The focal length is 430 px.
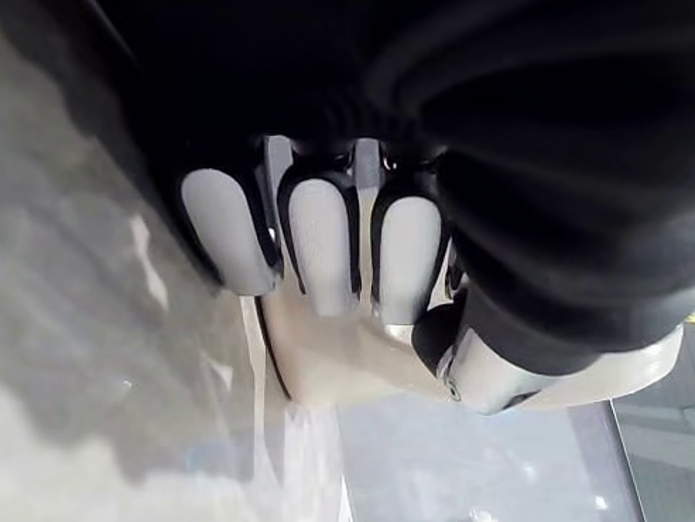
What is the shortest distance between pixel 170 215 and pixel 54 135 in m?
0.031

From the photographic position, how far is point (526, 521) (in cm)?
45.8

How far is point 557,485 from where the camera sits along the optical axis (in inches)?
18.41

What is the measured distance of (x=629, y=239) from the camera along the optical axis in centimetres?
5.9

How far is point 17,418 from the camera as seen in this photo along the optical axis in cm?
4.9

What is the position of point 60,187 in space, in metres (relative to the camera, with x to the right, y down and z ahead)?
(-0.041, -0.010, 0.066)

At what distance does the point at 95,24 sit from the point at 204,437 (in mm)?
78

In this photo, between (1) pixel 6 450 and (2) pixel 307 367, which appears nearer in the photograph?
(1) pixel 6 450

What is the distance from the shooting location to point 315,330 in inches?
6.37

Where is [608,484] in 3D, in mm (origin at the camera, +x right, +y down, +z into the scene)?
(311, 266, 470)

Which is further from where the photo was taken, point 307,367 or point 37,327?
point 307,367

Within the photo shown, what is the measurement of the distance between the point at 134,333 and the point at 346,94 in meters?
0.054

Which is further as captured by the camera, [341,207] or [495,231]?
[341,207]

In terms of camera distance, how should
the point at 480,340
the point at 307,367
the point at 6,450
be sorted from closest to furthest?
the point at 6,450 → the point at 480,340 → the point at 307,367

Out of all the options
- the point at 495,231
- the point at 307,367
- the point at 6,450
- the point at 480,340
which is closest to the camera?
the point at 6,450

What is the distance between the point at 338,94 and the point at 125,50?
36 millimetres

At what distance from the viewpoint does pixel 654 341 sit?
0.071 metres

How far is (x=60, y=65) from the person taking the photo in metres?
0.072

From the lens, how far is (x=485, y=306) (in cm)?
8.1

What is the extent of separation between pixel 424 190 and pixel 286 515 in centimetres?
12.2

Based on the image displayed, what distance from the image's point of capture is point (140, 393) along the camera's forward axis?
0.241 feet

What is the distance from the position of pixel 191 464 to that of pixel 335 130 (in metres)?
0.071

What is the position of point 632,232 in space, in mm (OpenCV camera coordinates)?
(40, -4, 58)
